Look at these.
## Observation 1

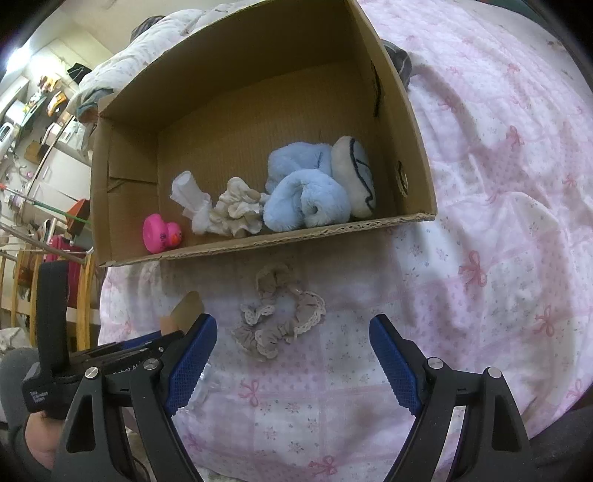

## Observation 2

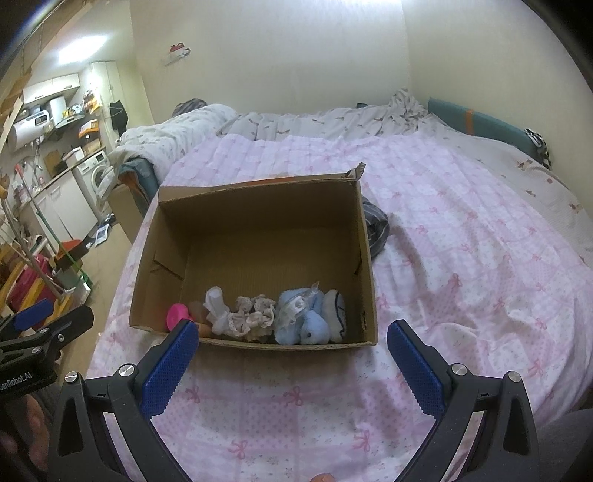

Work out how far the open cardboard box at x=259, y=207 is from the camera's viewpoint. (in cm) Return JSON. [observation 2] {"value_cm": 30.0}
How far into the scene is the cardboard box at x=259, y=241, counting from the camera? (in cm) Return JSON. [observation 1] {"value_cm": 11.6}
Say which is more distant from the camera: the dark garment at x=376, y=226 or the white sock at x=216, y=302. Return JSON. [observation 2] {"value": "dark garment"}
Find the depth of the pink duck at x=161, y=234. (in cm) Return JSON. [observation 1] {"value_cm": 21.1}
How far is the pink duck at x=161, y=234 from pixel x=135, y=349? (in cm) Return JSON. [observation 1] {"value_cm": 12.1}
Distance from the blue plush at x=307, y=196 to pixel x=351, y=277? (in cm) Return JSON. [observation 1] {"value_cm": 6.3}
